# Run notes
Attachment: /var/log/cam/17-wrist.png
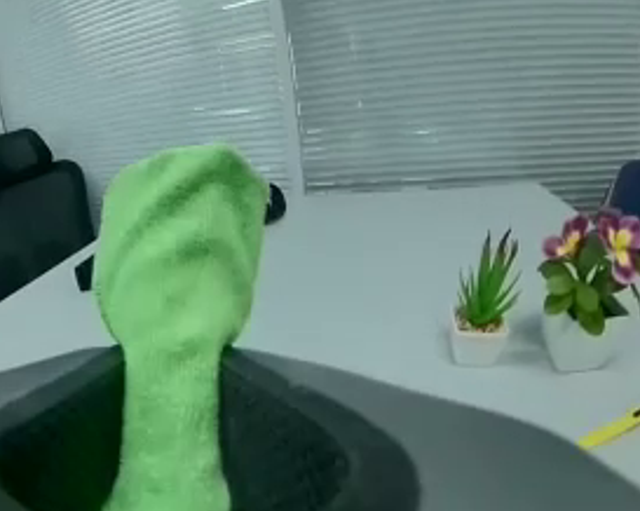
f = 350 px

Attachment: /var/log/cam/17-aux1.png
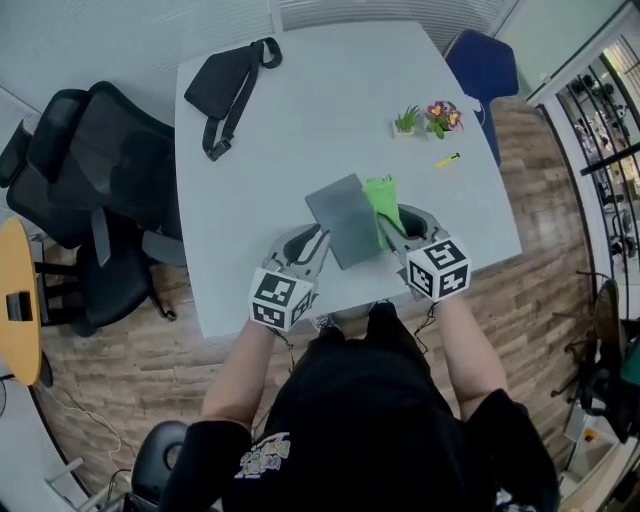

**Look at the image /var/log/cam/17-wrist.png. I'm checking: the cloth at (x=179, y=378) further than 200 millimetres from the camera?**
No.

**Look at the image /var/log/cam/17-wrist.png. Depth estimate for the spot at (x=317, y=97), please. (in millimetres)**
814

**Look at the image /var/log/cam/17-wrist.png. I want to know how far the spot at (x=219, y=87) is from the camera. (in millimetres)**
806

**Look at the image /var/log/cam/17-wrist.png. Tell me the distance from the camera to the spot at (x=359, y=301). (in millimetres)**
491

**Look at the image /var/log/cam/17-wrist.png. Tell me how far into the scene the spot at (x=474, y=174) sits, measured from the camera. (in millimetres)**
876

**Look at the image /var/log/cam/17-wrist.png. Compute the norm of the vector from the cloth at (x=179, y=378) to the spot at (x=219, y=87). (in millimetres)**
869

